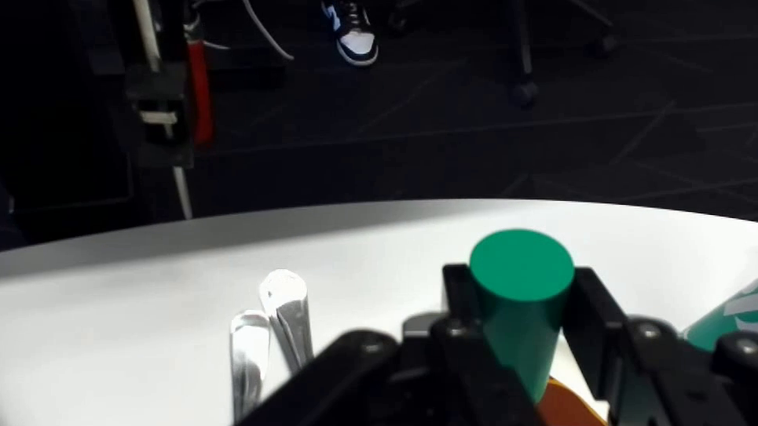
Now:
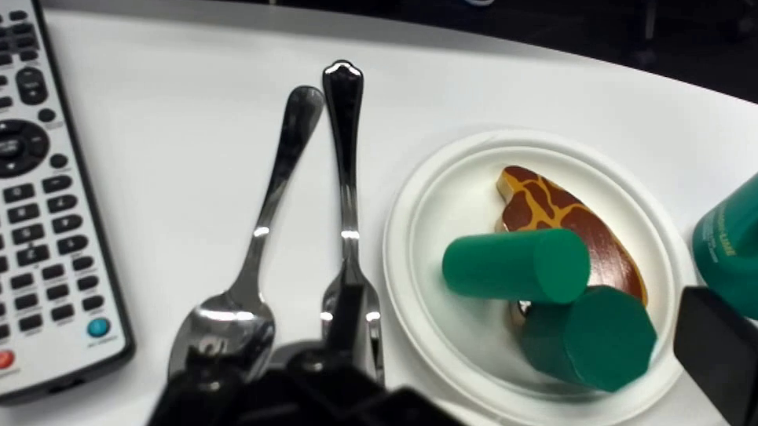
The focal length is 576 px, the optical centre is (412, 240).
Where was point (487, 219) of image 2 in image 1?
hidden
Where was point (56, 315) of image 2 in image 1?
out of view
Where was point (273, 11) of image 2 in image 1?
[191, 225]
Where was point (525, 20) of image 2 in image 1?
[410, 72]
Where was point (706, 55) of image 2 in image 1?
[581, 76]
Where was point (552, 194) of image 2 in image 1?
hidden
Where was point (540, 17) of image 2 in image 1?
[423, 67]
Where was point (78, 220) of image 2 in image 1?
out of view
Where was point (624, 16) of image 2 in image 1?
[501, 52]
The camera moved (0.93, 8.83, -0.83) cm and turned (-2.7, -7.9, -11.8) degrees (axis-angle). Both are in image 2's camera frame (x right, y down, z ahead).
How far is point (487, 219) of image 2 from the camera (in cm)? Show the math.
Match in image 1: hidden, so can't triangulate
Depth ~ 28.2 cm
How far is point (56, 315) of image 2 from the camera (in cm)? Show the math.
Match in image 1: out of view, so can't triangulate
Depth ~ 20.6 cm
